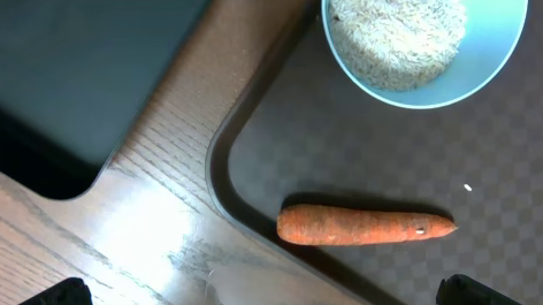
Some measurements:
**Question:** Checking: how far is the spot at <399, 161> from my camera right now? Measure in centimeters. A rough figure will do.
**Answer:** 28 centimeters

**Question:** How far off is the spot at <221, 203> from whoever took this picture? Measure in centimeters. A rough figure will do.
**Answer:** 27 centimeters

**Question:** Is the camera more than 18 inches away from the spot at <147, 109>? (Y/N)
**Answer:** N

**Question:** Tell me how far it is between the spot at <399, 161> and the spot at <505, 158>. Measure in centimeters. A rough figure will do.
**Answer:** 8 centimeters

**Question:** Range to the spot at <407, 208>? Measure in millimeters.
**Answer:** 282 millimeters

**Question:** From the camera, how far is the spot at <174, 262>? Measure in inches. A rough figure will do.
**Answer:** 11 inches

